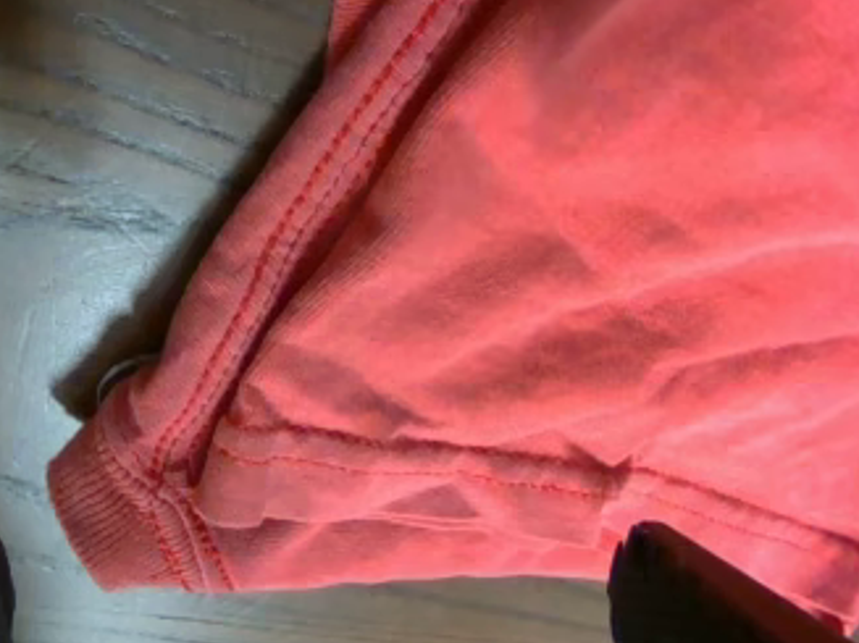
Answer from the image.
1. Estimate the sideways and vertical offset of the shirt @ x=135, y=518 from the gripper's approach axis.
It's 3.0 centimetres to the left and 3.1 centimetres down.
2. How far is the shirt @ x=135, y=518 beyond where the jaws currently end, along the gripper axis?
4.2 centimetres.
